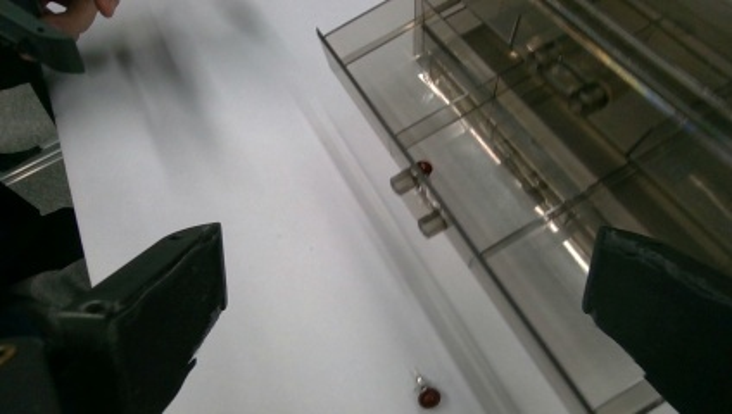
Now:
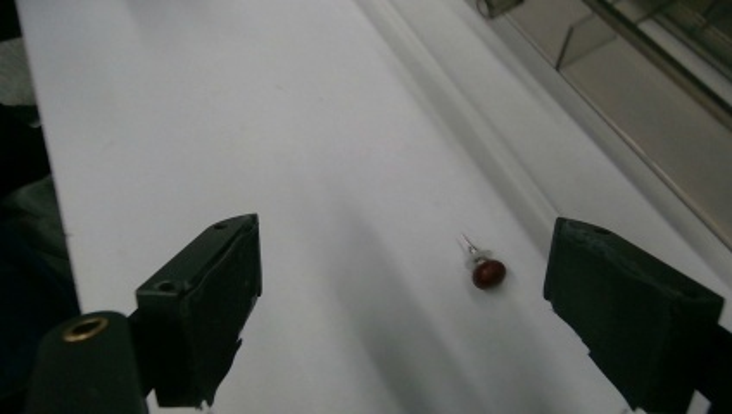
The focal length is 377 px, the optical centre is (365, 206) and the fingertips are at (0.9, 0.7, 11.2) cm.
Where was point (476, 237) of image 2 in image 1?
[422, 367]
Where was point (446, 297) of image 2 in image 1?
[400, 413]
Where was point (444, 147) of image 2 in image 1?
[401, 295]
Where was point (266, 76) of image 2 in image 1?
[271, 226]
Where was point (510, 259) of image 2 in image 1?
[444, 385]
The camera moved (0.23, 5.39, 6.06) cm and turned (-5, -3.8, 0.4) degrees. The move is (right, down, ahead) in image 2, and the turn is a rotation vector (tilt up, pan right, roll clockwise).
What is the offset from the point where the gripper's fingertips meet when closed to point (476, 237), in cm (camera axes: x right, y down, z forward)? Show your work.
Match in image 1: (422, 367)
Lens distortion: small
With the camera's turn undone = (422, 367) rotated by (5, 3.8, -0.4) degrees = (447, 331)
Disparity in y = 331 − 237 = 94 px
Pixels from centre = 331 − 206 = 125 px
Depth = (focal length × move down − pixels from centre × move ahead) ÷ disparity = (377 × 5.39 − 125 × 6.06) ÷ 94 = (2032.03 − 757.5) ÷ 94 = 1274.53 ÷ 94 = 13.6 cm
Right of the camera = (x − centre x) × depth ÷ focal length = (476 − 365) × 13.6 ÷ 377 = 4.0 cm
Down from the camera = (y − centre y) × depth ÷ focal length = (237 − 206) × 13.6 ÷ 377 = 1.1 cm
Offset = (right, down, depth) − fingertips = (4.0, 1.1, 13.6) − (0.9, 0.7, 11.2) = (3.1, 0.4, 2.4) cm
Would the fingertips close on that exact spot? no
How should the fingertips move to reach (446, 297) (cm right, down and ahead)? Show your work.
Match in image 1: (400, 413)
Lens distortion: small
With the camera's turn undone = (400, 413) rotated by (5, 3.8, -0.4) degrees = (425, 373)
Disparity in y = 373 − 297 = 76 px
Pixels from centre = 373 − 206 = 167 px
Depth = (focal length × move down − pixels from centre × move ahead) ÷ disparity = (377 × 5.39 − 167 × 6.06) ÷ 76 = (2032.03 − 1012.02) ÷ 76 = 1020.01 ÷ 76 = 13.4 cm
Right of the camera = (x − centre x) × depth ÷ focal length = (446 − 365) × 13.4 ÷ 377 = 2.9 cm
Down from the camera = (y − centre y) × depth ÷ focal length = (297 − 206) × 13.4 ÷ 377 = 3.2 cm
Offset = (right, down, depth) − fingertips = (2.9, 3.2, 13.4) − (0.9, 0.7, 11.2) = (2.0, 2.5, 2.2) cm
Would the fingertips close on that exact spot? no
